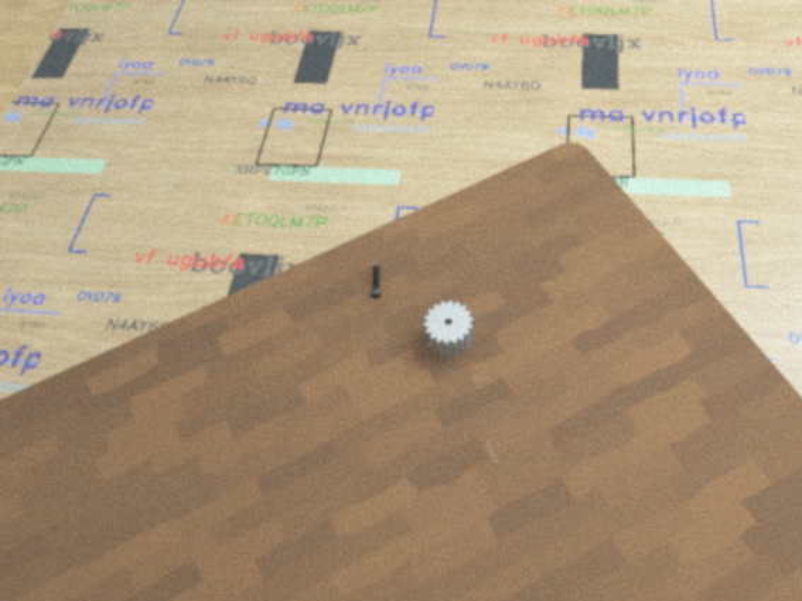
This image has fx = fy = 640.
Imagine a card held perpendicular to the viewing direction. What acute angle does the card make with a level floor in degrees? 32°
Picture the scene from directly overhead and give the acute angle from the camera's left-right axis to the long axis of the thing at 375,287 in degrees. 90°
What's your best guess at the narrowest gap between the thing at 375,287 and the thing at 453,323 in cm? 4.3 cm
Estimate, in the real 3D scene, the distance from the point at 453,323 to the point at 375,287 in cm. 6.9 cm
